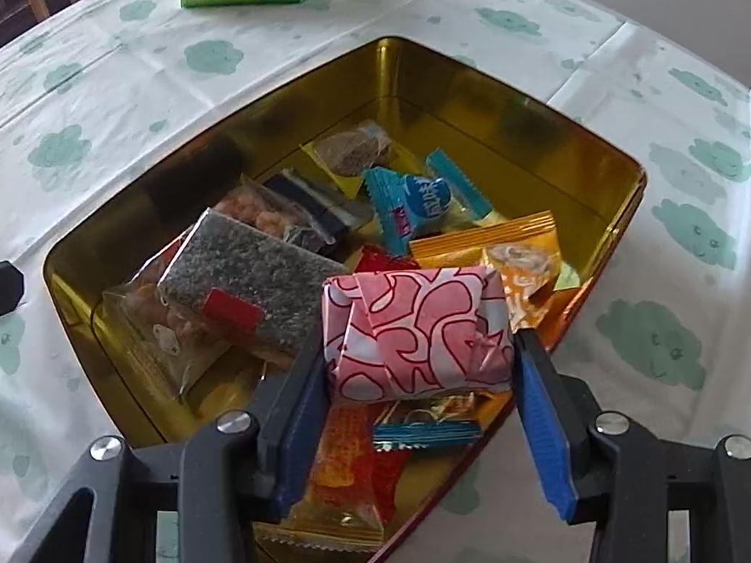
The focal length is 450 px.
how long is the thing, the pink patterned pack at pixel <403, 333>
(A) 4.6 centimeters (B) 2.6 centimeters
(A) 4.6 centimeters

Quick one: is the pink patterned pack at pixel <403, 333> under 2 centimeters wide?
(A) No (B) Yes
(A) No

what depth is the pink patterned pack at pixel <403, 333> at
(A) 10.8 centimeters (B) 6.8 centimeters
(A) 10.8 centimeters

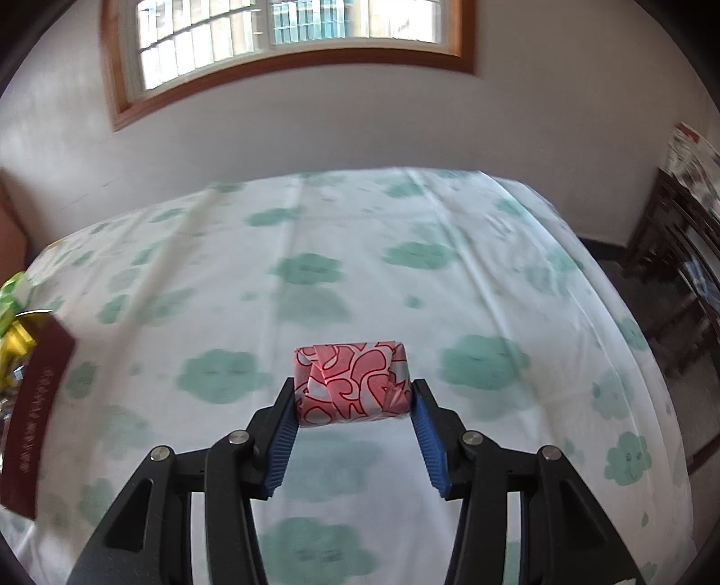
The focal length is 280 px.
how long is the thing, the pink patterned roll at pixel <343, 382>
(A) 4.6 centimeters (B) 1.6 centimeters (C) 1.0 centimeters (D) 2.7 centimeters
(A) 4.6 centimeters

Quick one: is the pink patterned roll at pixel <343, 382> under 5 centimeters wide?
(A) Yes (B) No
(A) Yes

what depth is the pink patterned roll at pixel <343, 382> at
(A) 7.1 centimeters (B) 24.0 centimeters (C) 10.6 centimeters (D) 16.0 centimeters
(C) 10.6 centimeters

